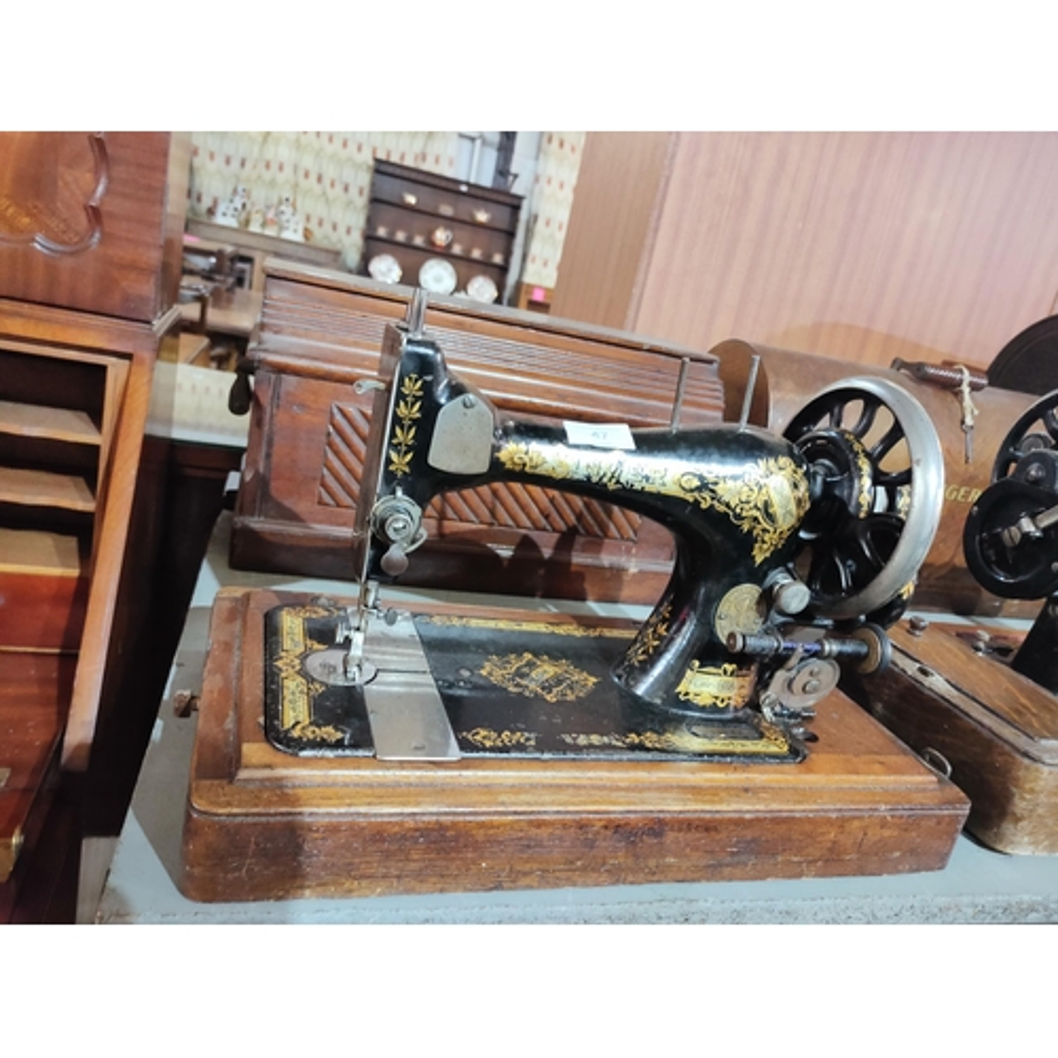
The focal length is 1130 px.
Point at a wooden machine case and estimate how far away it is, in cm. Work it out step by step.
Location: (530, 805)
Endpoints: (193, 792), (961, 824)
Span in the image = √((961 - 193)² + (824 - 792)²) = 769 px
Physical span ≈ 47.4 cm
Distance = focal length × physical span / span in the image = 1130 × 47.4 / 769 = 69.7 cm
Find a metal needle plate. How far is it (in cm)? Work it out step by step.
Location: (405, 697)
Endpoints: (390, 612), (422, 758)
Span in the image = √((422 - 390)² + (758 - 612)²) = 149 px
Physical span ≈ 9.8 cm
Distance = focal length × physical span / span in the image = 1130 × 9.8 / 149 = 74.3 cm
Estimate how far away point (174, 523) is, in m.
1.161
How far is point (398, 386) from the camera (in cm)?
72.8
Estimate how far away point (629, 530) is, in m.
1.079
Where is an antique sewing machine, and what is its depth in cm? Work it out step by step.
Location: (582, 692)
Endpoints: (195, 762), (913, 585)
Span in the image = √((913 - 195)² + (762 - 585)²) = 739 px
Physical span ≈ 49.8 cm
Distance = focal length × physical span / span in the image = 1130 × 49.8 / 739 = 76.1 cm
